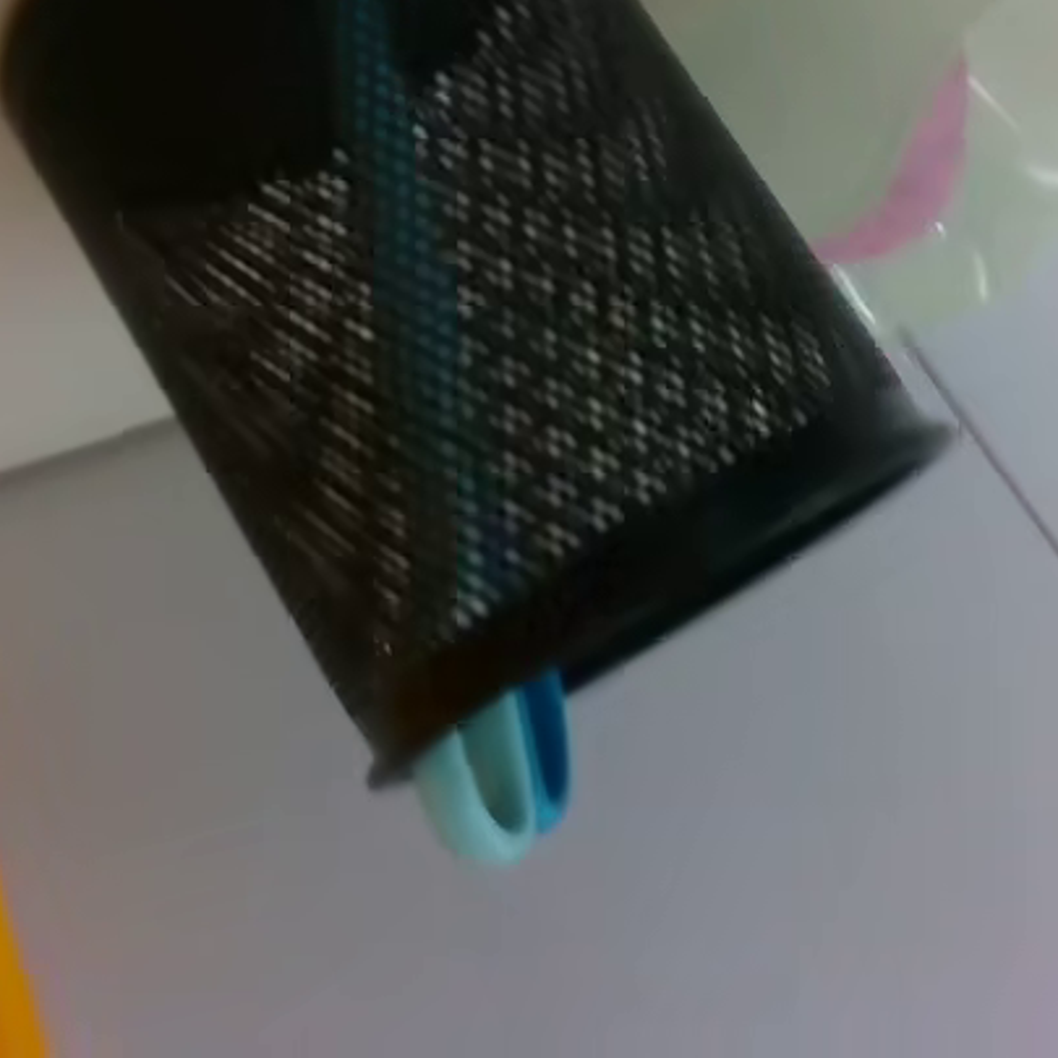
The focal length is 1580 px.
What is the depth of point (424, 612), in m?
0.169
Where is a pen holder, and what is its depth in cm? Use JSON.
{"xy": [461, 351], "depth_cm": 17.3}
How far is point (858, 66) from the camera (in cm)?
24.1
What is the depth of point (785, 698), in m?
0.389
